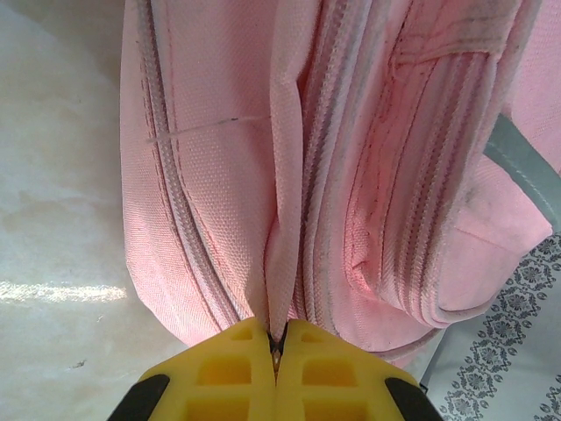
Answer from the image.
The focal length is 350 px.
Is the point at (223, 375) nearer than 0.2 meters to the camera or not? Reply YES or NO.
YES.

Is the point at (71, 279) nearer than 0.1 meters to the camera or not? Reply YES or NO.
NO.

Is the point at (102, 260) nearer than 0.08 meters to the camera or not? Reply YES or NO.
NO.

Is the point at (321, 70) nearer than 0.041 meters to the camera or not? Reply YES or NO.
NO.

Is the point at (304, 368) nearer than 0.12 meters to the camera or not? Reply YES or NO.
YES.

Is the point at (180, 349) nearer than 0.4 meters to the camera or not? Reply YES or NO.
YES.

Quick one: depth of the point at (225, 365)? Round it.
0.07 meters.

